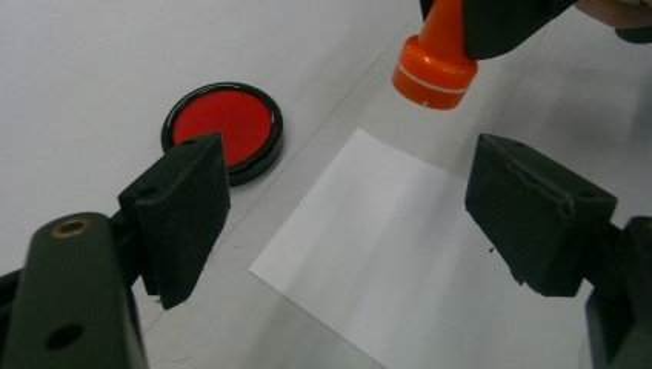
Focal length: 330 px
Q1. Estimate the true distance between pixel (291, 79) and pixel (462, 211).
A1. distance from pixel (291, 79) to pixel (462, 211) is roughly 139 mm

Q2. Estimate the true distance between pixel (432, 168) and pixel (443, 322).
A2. distance from pixel (432, 168) to pixel (443, 322) is roughly 85 mm

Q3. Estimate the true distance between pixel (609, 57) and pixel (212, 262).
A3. distance from pixel (609, 57) to pixel (212, 262) is roughly 310 mm

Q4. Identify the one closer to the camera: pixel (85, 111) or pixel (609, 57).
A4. Of pixel (85, 111) and pixel (609, 57), nearest the camera position is pixel (85, 111).

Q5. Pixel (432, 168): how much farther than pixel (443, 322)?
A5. Relative to the camera, pixel (432, 168) is deeper than pixel (443, 322) by 41 mm.

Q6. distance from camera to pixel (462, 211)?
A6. Pixel (462, 211) sits 182 mm from the camera.

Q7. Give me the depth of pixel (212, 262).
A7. The estimated depth of pixel (212, 262) from the camera is 166 mm.

